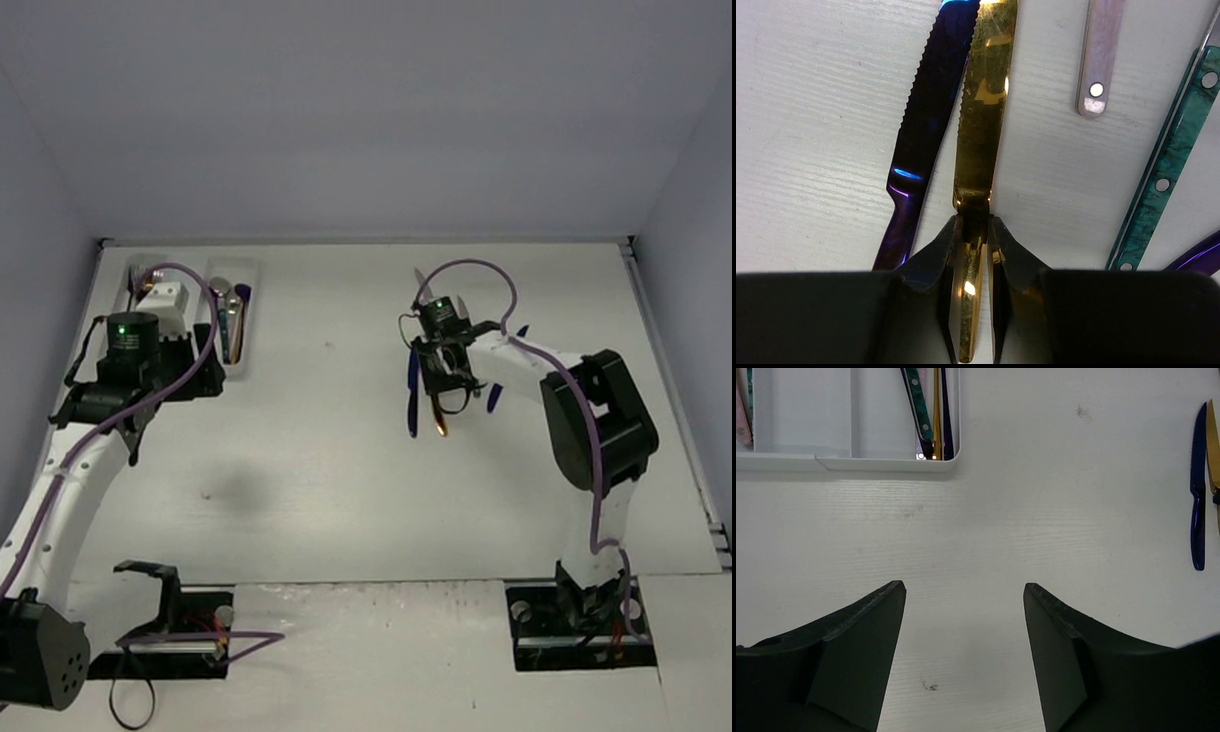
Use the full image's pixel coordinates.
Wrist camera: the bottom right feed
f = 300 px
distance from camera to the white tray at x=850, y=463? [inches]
Looks like 11.1 inches.
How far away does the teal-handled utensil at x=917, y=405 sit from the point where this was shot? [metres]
Roughly 0.288 metres from the viewpoint.
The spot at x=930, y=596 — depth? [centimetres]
Looks like 31.4 centimetres.
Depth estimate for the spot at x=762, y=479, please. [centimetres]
28.7 centimetres, roughly.
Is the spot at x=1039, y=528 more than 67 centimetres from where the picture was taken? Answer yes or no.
No.
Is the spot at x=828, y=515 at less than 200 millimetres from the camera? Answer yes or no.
No.
